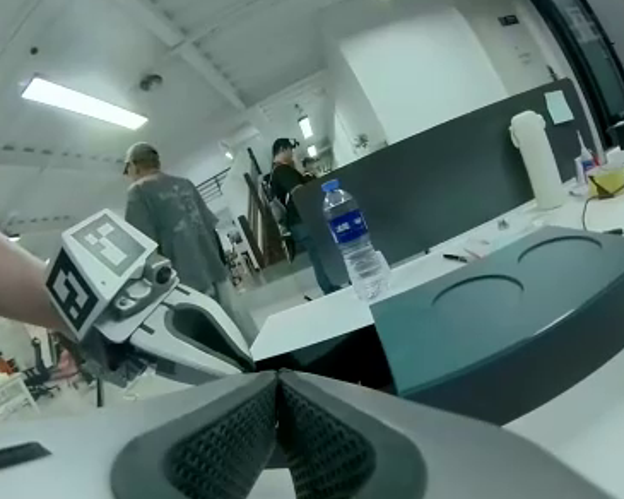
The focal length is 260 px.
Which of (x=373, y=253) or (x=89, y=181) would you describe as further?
(x=89, y=181)

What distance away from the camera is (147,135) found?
290.8 centimetres

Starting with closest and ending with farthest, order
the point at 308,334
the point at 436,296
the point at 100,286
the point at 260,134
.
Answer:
the point at 100,286, the point at 436,296, the point at 308,334, the point at 260,134

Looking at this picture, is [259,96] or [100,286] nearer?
[100,286]

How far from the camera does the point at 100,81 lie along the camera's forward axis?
1.575m

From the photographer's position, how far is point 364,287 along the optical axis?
0.475 meters

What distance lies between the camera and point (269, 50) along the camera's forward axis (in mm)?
2433

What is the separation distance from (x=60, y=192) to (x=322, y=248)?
4311 mm

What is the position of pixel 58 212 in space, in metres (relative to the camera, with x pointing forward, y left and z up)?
(3.139, 4.246, 0.589)

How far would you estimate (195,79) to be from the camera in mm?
2331

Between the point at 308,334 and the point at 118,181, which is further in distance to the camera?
the point at 118,181

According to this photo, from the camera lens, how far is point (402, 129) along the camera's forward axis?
232.3cm

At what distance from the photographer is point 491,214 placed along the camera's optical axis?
1.775ft

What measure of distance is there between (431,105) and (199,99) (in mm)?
2680

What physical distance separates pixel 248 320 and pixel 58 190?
363.5cm

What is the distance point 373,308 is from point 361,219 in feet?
0.704

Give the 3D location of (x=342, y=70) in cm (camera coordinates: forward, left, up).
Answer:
(246.6, -37.6, 193.2)

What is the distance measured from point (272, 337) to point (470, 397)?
404mm

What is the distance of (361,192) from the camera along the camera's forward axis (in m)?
0.539

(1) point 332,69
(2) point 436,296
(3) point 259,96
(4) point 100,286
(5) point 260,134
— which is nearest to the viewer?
(4) point 100,286

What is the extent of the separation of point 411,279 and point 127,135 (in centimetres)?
364.6

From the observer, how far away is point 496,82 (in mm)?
2175

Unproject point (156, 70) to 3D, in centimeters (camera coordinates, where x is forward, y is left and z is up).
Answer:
(184.2, 142.2, 168.5)
